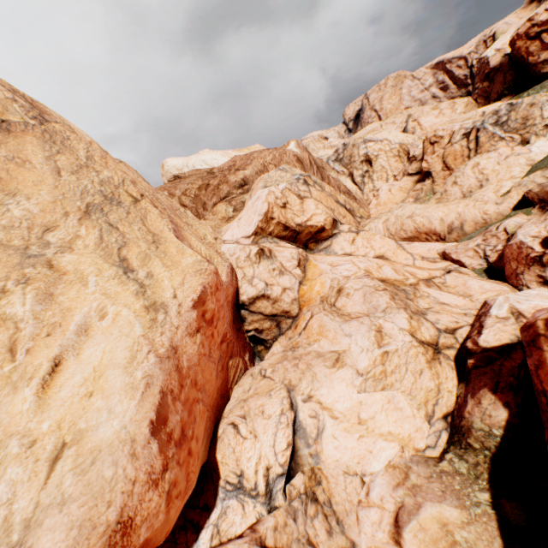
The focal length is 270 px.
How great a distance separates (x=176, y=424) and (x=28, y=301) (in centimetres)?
414

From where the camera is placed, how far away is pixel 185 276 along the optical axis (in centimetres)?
769

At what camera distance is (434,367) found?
28.3ft

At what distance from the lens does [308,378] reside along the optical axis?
360 inches

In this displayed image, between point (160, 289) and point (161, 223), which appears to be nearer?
point (160, 289)

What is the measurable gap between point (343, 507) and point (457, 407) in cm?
426

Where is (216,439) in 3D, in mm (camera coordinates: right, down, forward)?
(-1806, 5178, 8562)

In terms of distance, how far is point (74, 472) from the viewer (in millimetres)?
4188

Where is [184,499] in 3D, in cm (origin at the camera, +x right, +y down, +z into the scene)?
(-195, 493, 598)

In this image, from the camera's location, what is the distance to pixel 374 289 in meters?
10.8

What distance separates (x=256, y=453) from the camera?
793cm

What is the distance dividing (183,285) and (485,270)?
1236 centimetres

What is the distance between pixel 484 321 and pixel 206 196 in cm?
1892

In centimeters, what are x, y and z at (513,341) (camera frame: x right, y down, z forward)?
(674, 189, 771)

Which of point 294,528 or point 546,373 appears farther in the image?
point 294,528

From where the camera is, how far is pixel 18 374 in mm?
4961

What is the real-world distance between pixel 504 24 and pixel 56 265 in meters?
100

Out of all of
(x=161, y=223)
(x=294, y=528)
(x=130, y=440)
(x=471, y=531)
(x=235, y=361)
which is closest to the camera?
(x=130, y=440)

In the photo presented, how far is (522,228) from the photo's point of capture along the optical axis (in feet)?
35.5

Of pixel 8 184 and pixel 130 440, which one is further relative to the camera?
pixel 8 184

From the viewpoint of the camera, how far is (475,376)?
770 centimetres

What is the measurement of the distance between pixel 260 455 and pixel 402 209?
50.6 ft

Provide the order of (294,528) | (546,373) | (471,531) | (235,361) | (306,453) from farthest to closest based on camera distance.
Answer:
1. (235,361)
2. (306,453)
3. (294,528)
4. (471,531)
5. (546,373)
